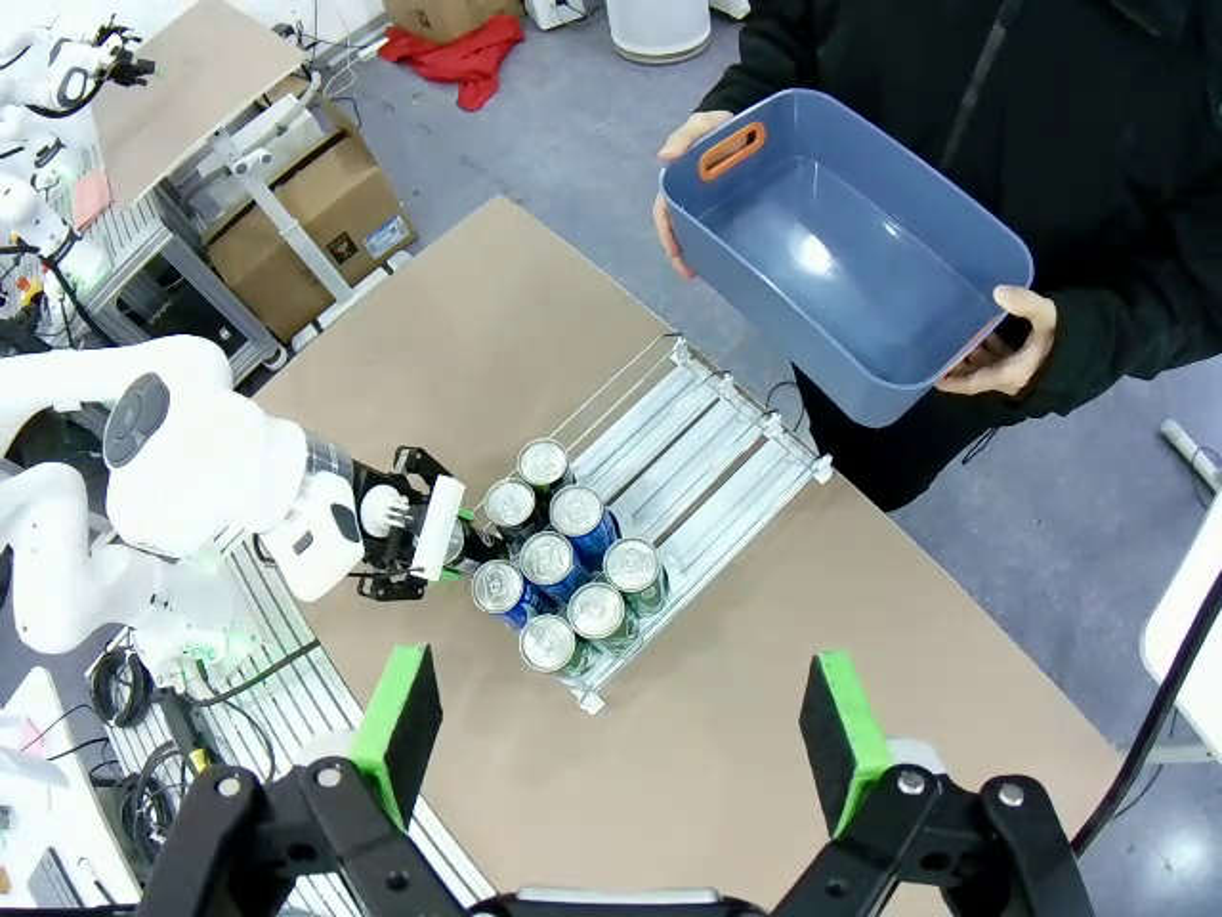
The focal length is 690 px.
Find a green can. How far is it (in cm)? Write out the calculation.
Position in the image: (634, 568)
Edges: (619, 591), (659, 561)
Size in the image = sqrt((659 - 619)^2 + (591 - 561)^2) = 50 px
Actual size: about 4.5 cm
Depth = focal length * actual size / size in the image = 690 * 4.5 / 50 = 62.1 cm
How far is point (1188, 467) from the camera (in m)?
1.508
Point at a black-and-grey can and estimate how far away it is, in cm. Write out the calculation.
Position in the image: (548, 644)
Edges: (535, 670), (574, 630)
Size in the image = sqrt((574 - 535)^2 + (670 - 630)^2) = 56 px
Actual size: about 5.0 cm
Depth = focal length * actual size / size in the image = 690 * 5.0 / 56 = 61.6 cm
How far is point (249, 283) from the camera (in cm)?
183.0
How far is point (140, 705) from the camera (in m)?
0.912
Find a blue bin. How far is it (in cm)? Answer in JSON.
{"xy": [842, 243], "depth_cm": 59.5}
